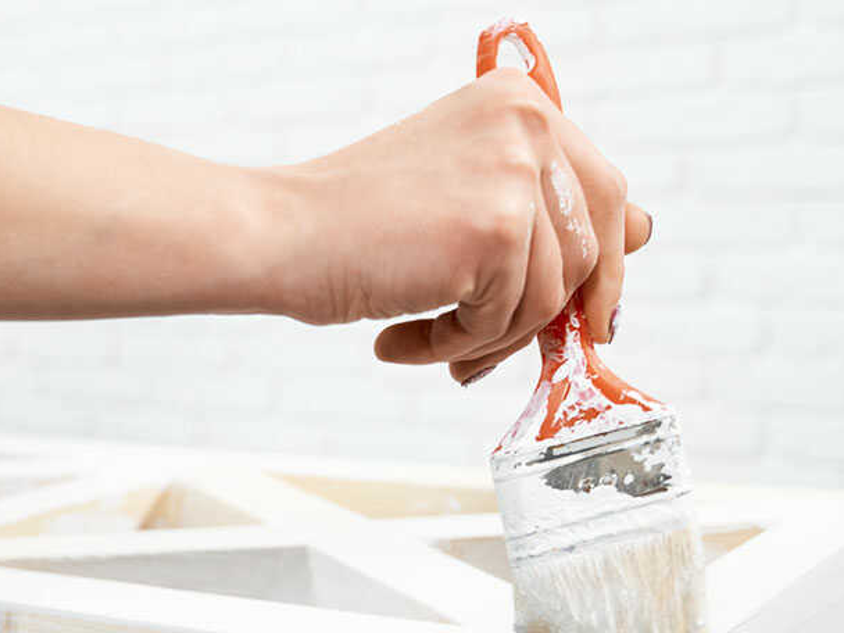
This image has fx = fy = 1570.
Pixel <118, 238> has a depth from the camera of 46.9 cm.
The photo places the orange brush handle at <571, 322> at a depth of 51.9 cm.
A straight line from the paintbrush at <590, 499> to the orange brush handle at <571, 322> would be 8.9 cm long.
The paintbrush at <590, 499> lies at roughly 44.7 cm from the camera.
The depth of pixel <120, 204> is 46.9 cm.
